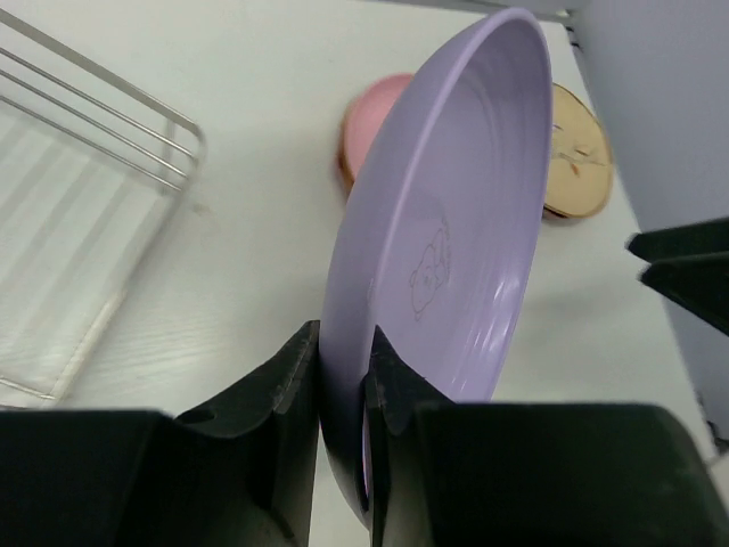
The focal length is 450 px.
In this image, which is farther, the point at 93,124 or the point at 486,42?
the point at 93,124

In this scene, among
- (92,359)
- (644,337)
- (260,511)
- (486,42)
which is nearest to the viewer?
(260,511)

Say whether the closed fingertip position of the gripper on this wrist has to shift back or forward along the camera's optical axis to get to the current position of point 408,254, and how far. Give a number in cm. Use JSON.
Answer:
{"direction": "forward", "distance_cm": 1.9}

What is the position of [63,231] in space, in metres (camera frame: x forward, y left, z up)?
(0.363, 0.245, 0.040)

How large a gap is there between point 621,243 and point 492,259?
0.522 metres

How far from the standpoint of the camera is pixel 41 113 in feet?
1.246

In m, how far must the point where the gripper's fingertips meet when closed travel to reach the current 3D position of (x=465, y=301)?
0.097

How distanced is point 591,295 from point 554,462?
0.642 m

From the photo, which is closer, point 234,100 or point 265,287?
point 265,287

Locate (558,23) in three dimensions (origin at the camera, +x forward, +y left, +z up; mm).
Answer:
(735, -332, 430)

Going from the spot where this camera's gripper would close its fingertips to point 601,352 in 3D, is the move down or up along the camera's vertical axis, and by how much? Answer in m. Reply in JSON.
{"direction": "down", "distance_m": 0.078}

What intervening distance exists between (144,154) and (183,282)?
0.410 feet

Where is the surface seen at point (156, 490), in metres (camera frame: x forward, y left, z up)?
(0.037, 0.017, -0.018)

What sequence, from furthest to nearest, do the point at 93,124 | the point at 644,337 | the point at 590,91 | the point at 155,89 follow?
the point at 590,91
the point at 644,337
the point at 155,89
the point at 93,124

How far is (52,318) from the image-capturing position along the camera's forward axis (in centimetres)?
34.8

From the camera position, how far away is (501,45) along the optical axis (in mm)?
155

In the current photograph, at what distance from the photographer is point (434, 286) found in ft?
0.636

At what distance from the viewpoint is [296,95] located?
0.487 meters

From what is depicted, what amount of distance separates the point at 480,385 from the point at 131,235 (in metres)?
0.317

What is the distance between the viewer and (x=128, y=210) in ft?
1.276

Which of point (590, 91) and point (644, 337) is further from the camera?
point (590, 91)

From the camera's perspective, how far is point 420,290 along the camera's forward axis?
0.603 feet

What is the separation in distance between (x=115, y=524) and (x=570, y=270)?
2.091 feet

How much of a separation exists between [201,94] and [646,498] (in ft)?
1.615

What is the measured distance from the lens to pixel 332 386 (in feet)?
0.368

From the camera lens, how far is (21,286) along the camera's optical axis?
0.343 meters

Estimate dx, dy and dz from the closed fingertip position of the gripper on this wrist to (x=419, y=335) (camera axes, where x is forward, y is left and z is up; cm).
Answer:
(4.4, -3.1, -0.7)
